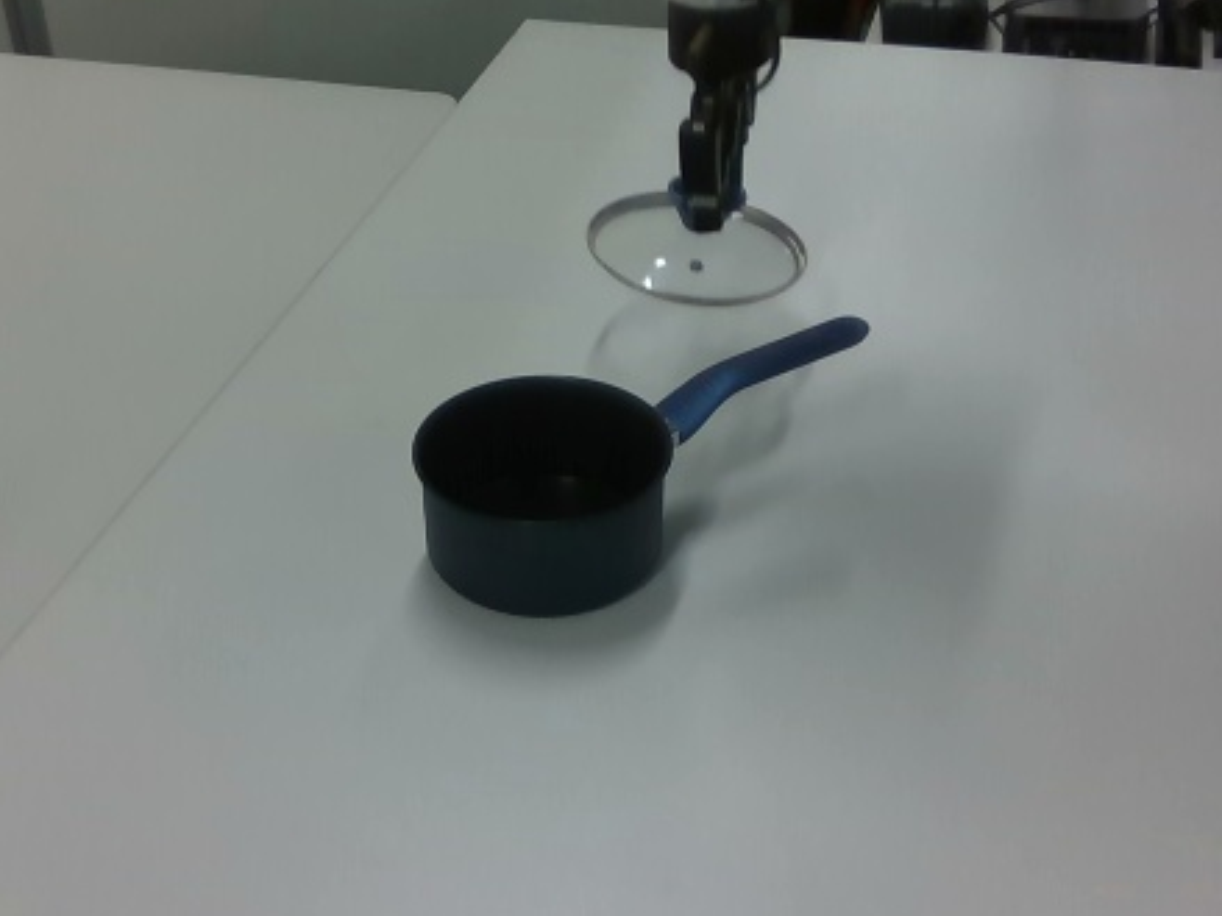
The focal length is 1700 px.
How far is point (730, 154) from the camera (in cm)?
122.4
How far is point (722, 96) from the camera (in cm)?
119.5
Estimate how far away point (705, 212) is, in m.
1.252
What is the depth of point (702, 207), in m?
1.250
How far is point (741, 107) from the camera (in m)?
1.213
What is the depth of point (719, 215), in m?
1.257
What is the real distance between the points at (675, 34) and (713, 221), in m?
0.141
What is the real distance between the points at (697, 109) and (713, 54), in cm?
4.2
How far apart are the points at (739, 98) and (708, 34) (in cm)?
6.3
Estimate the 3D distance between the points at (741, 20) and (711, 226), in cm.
15.9
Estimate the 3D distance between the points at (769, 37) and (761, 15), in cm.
2.3
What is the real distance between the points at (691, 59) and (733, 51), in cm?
3.0
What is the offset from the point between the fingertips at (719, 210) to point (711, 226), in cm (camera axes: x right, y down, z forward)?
-1.2, 1.8, -3.6
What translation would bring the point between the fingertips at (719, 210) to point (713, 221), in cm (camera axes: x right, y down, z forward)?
-1.1, 1.5, -4.0
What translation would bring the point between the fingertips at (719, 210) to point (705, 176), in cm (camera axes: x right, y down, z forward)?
-2.1, -1.4, -6.4
